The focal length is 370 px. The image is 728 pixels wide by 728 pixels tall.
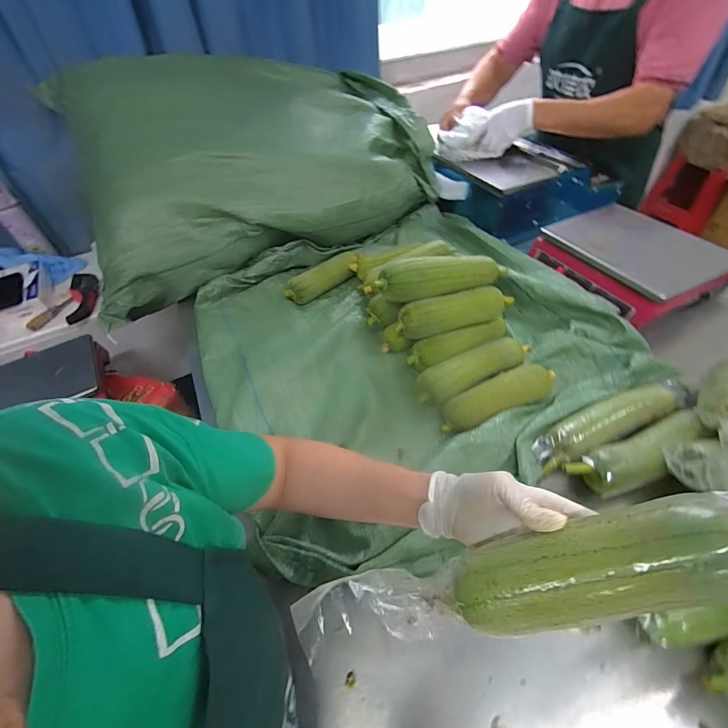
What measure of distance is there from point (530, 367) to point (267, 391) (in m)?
0.46

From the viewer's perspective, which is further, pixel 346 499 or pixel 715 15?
pixel 715 15

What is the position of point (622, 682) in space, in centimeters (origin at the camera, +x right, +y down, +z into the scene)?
(28.3, 34.8, 39.9)

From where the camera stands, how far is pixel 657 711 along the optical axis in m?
0.38

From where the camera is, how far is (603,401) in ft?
1.86

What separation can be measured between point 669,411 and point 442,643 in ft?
1.53

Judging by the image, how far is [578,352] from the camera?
642 mm

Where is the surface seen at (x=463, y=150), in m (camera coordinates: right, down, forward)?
(0.258, -0.551, 0.953)

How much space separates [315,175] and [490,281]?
0.47 meters

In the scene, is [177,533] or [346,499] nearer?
[177,533]

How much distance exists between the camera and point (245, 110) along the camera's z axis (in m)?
0.90

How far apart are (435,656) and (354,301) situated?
639mm

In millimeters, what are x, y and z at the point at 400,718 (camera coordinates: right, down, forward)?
(39, 376, 387)

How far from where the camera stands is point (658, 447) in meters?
0.49

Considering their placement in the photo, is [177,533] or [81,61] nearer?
[177,533]

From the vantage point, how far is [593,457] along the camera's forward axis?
0.51m

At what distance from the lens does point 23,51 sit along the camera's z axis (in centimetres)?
85.6

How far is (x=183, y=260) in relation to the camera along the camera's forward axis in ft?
2.66

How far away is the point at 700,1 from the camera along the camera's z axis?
2.439 ft

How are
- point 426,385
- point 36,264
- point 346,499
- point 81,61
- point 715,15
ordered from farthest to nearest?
point 36,264, point 81,61, point 715,15, point 426,385, point 346,499

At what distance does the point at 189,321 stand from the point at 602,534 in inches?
41.84

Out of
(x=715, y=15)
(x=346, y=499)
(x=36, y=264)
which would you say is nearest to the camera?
(x=346, y=499)

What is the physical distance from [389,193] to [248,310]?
1.443ft
